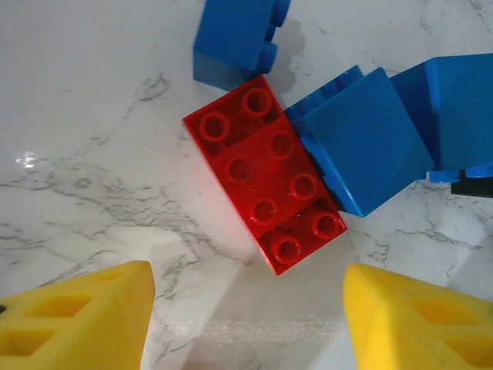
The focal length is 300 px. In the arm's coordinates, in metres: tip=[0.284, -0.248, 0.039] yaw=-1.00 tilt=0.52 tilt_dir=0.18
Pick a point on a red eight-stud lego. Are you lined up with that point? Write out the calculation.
Red eight-stud lego: pixel (266, 185)
Going straight down, the gripper lands at: (234, 253)
Error right in the picture ≈ 0.008 m
Error up in the picture ≈ 0.028 m
Picture right, in the arm's axes = (cos(yaw), sin(yaw)) = (cos(-1.00), sin(-1.00)) = (0.540, -0.841)
Picture up, in the arm's axes = (-sin(yaw), cos(yaw)) = (0.841, 0.540)
Move = error right * picture right + error up * picture up = 0.008 * (0.540, -0.841) + 0.028 * (0.841, 0.540) = (0.028, 0.008) m
Goal = tip + move = (0.284, -0.248) + (0.028, 0.008) = (0.312, -0.240) m
Length of the move = sqrt(0.028^2 + 0.008^2) = 0.029 m
Lined up (within 0.02 m)? 0.029 >= 0.02, so no
